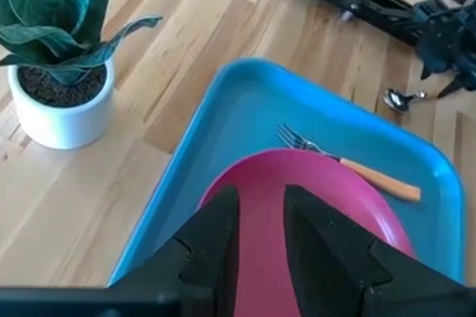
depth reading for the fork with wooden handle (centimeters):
52.0
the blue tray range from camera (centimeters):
51.7
